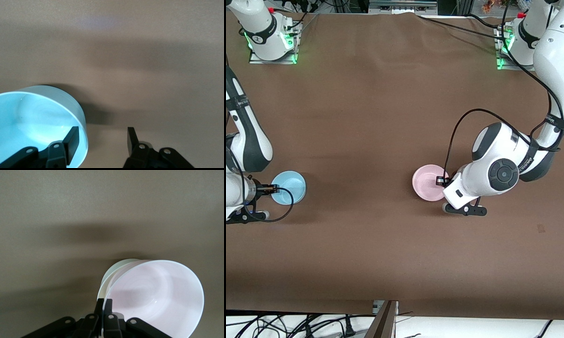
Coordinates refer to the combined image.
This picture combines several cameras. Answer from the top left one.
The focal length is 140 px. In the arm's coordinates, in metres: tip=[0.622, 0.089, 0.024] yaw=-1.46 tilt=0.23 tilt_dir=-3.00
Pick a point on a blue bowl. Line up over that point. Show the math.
Blue bowl: pixel (35, 115)
Going straight down, the gripper lands at: (104, 121)
Offset right in the picture ≈ -0.092 m
Offset up in the picture ≈ 0.012 m
Picture right, in the arm's axes = (cos(yaw), sin(yaw)) = (cos(-1.46), sin(-1.46)) = (0.111, -0.994)
Picture up, in the arm's axes = (-sin(yaw), cos(yaw)) = (0.994, 0.111)
Move = offset right × picture right + offset up × picture up = -0.092 × (0.111, -0.994) + 0.012 × (0.994, 0.111) = (0.002, 0.093) m
New position = tip + move = (0.622, 0.089) + (0.002, 0.093) = (0.624, 0.182) m
Length of the move = √(0.002² + 0.093²) = 0.093 m
Already lined up (within 0.02 m)? 0.093 ≥ 0.02, so no
